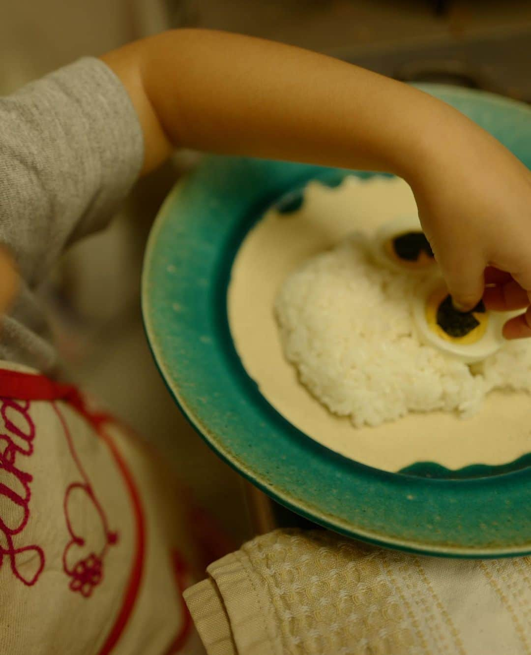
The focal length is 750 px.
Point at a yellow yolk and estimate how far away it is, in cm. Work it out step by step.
Position in the image: (444, 334)
Edge pixels: (426, 305), (482, 337)
Span in the image = sqrt((482 - 426)^2 + (337 - 305)^2) = 64 px
Physical span ≈ 2.8 cm
Distance = focal length * physical span / span in the image = 750 * 2.8 / 64 = 32.8 cm
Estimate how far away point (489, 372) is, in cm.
31.4
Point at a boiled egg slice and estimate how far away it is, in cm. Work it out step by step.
Position in the image: (456, 325)
Edge pixels: (412, 300), (499, 348)
Span in the image = sqrt((499 - 412)^2 + (348 - 300)^2) = 99 px
Physical span ≈ 4.2 cm
Distance = focal length * physical span / span in the image = 750 * 4.2 / 99 = 31.8 cm
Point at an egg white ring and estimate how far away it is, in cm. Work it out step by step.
Position in the image: (458, 349)
Edge pixels: (411, 306), (499, 349)
Span in the image = sqrt((499 - 411)^2 + (349 - 306)^2) = 98 px
Physical span ≈ 4.1 cm
Distance = focal length * physical span / span in the image = 750 * 4.1 / 98 = 31.4 cm
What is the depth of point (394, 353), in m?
0.320
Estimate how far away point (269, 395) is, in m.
0.314
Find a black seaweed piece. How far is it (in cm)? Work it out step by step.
Position in the image: (457, 318)
Edge pixels: (436, 317), (479, 321)
Span in the image = sqrt((479 - 436)^2 + (321 - 317)^2) = 43 px
Physical span ≈ 1.8 cm
Distance = focal length * physical span / span in the image = 750 * 1.8 / 43 = 31.4 cm
